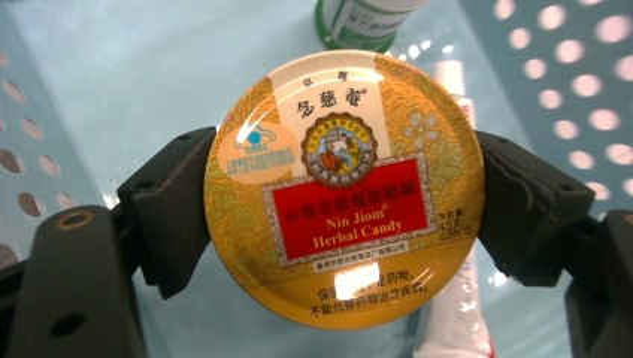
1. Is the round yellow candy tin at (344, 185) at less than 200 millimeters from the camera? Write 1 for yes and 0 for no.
1
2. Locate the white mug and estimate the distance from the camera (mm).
I'd need a view that shows the white mug, and this one doesn't.
